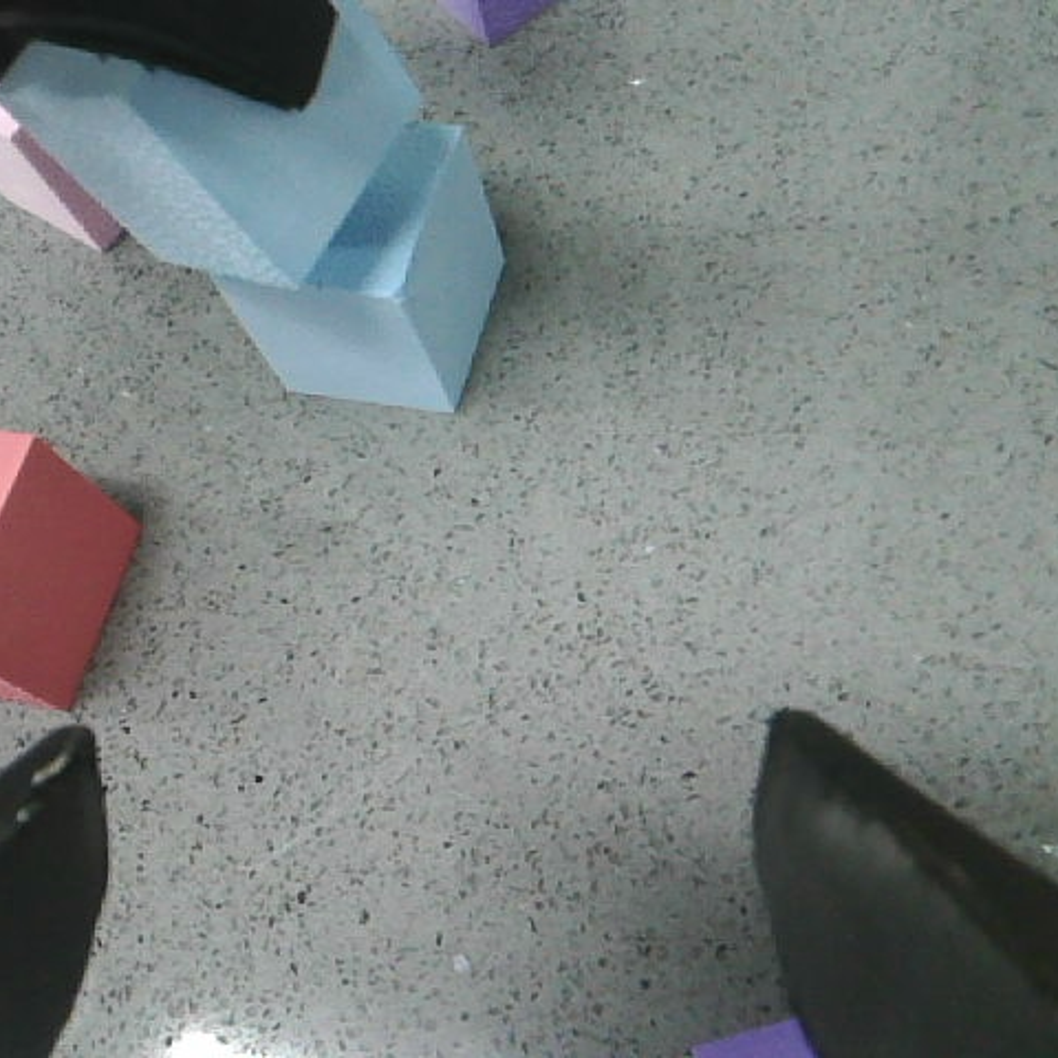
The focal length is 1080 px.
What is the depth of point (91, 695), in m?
0.323
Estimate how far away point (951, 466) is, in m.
0.288
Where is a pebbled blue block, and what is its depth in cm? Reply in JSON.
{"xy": [384, 325], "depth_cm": 29.8}
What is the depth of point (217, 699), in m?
0.312
